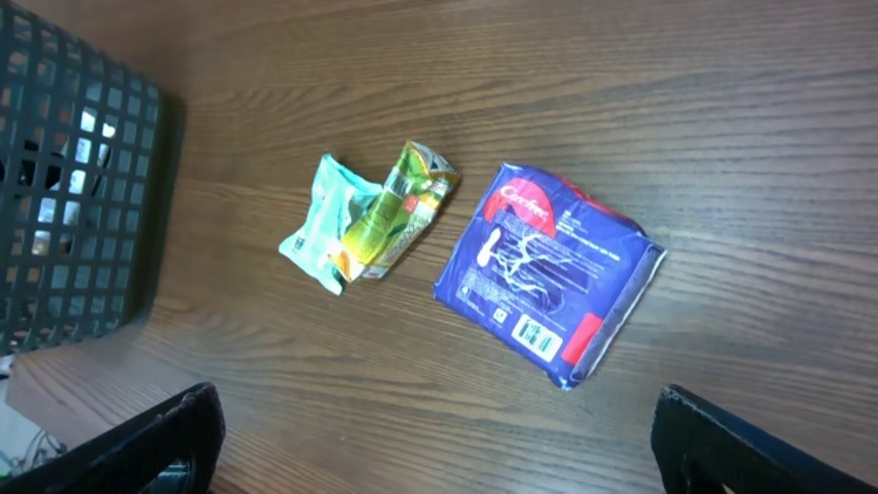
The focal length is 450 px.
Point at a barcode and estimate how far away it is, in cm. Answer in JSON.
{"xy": [531, 334], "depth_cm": 31.4}
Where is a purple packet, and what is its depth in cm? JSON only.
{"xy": [553, 265], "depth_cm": 31.1}
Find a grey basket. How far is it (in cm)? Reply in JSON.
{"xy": [89, 118], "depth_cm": 50.5}
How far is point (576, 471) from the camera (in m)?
0.34
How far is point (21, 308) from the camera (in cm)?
46.8
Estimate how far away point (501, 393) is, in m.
0.38
